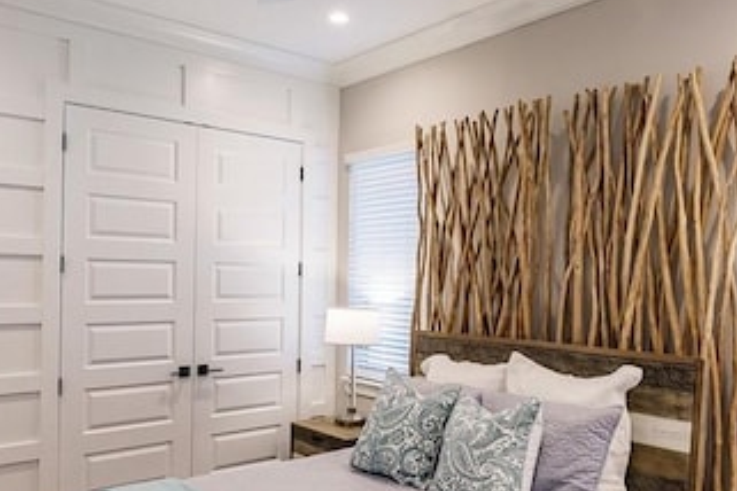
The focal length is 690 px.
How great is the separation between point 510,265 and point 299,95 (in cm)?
199

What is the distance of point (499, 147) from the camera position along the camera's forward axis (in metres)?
3.65

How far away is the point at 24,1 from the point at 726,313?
3571 millimetres

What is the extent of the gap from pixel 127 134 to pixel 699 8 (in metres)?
2.93

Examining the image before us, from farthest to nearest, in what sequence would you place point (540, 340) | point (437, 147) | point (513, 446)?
point (437, 147), point (540, 340), point (513, 446)

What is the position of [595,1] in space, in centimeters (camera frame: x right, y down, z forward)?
(107, -114, 327)

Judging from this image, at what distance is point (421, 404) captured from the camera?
289 centimetres

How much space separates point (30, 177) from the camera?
3.60 m

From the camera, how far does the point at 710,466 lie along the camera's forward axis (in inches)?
106

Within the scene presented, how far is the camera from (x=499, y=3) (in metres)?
3.60

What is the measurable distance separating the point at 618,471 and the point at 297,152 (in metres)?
2.86

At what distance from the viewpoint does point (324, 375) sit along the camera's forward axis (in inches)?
187

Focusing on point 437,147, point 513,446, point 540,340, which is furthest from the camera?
point 437,147

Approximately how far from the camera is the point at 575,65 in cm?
334

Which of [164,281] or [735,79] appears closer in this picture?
[735,79]

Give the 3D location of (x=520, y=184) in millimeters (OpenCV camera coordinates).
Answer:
(768, -301, 3490)

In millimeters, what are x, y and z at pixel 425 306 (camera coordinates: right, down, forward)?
(337, 357, 3990)

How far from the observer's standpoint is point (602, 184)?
3.10 meters

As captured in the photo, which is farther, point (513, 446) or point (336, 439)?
point (336, 439)

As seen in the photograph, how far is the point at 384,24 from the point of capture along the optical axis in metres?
3.98

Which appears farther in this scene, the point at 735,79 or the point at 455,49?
the point at 455,49

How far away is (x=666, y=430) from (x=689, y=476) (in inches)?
7.3

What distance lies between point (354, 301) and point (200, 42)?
1886 mm
